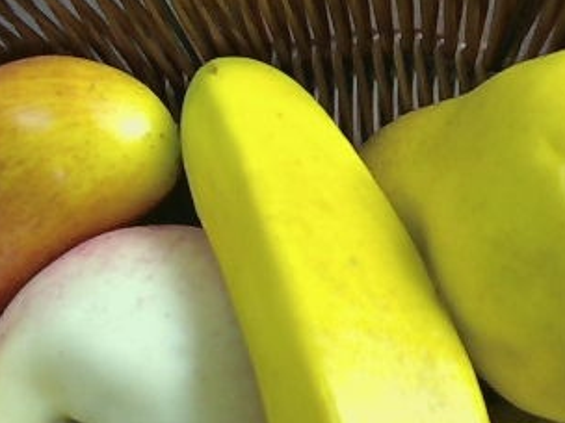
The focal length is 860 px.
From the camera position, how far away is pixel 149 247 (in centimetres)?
20.1

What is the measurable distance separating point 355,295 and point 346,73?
0.092 metres

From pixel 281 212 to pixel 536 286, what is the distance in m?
0.050

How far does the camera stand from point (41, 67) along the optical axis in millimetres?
216

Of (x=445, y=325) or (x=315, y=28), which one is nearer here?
(x=445, y=325)

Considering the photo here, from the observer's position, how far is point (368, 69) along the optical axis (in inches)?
9.20

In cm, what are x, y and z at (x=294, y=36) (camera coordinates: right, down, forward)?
(0.3, -4.8, 23.3)

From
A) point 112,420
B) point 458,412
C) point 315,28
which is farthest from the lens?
point 315,28

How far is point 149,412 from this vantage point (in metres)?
0.179

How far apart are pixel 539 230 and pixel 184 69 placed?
12.5 centimetres

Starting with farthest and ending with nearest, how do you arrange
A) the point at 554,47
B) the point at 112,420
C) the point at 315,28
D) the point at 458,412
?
the point at 315,28
the point at 554,47
the point at 112,420
the point at 458,412

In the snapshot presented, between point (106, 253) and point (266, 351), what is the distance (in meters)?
0.058

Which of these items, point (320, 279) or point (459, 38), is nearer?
point (320, 279)

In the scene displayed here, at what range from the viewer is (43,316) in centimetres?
19.1

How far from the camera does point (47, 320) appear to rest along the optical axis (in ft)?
0.625

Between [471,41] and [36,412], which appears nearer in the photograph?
[36,412]

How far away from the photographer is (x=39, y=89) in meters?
0.212

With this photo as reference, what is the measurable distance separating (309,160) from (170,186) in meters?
0.060

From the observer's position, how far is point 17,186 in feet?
0.687

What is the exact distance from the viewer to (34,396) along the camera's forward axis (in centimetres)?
18.8

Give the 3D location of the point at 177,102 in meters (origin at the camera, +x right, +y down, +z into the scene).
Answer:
(-0.030, -0.031, 0.246)

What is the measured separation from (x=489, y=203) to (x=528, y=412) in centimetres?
4.5

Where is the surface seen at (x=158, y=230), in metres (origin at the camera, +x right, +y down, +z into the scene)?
(-0.030, 0.005, 0.210)
